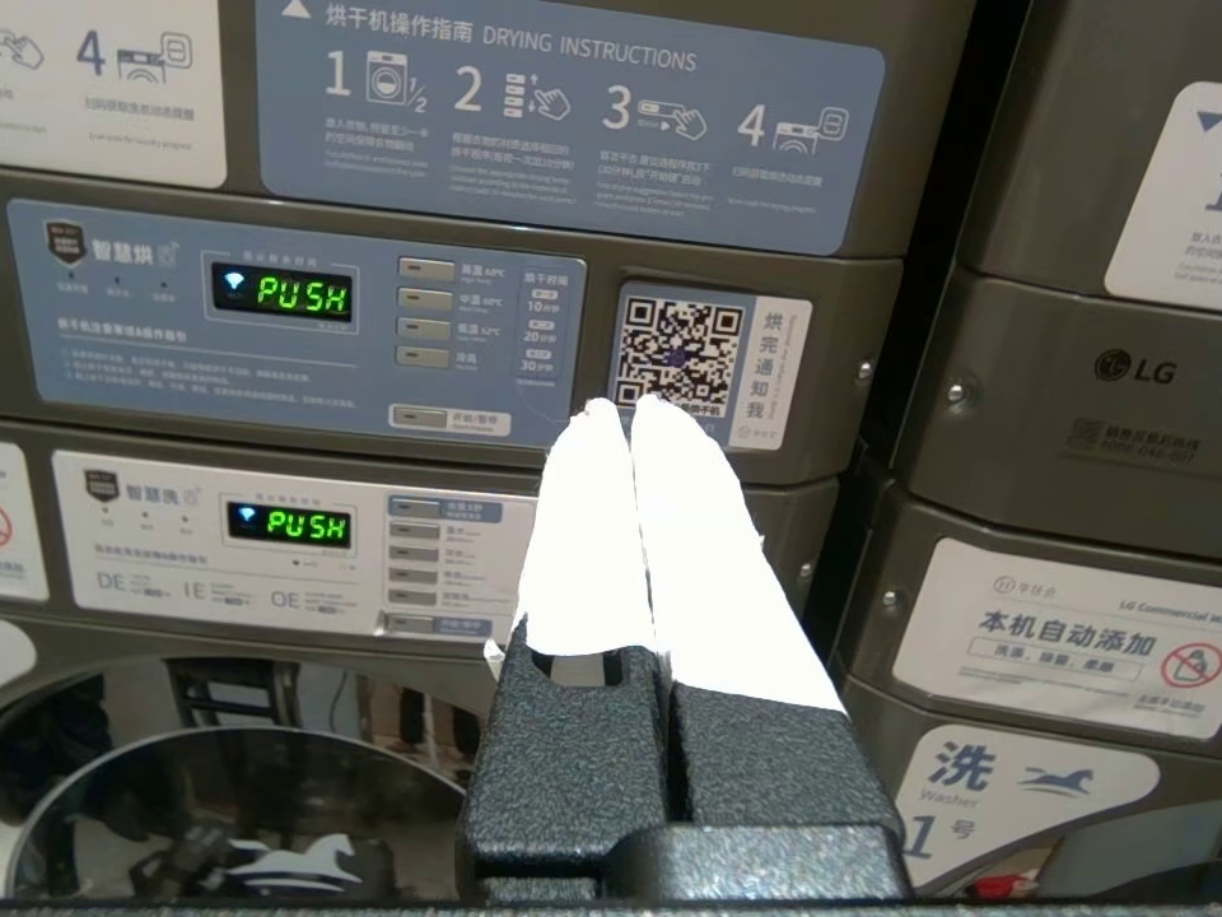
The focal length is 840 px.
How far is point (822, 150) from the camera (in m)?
0.396
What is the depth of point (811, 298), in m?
0.428
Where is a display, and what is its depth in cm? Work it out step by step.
Location: (270, 291)
Endpoints: (213, 284), (351, 299)
Size in the image = sqrt((351 - 213)**2 + (299 - 284)**2) = 139 px
Actual size ~ 6.9 cm
Depth = focal length * actual size / size in the image = 840 * 6.9 / 139 = 41.7 cm
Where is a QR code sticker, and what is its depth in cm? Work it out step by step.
Location: (677, 341)
Endpoints: (619, 348), (736, 364)
Size in the image = sqrt((736 - 619)**2 + (364 - 348)**2) = 118 px
Actual size ~ 6.3 cm
Depth = focal length * actual size / size in the image = 840 * 6.3 / 118 = 44.8 cm
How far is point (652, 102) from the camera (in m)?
0.382
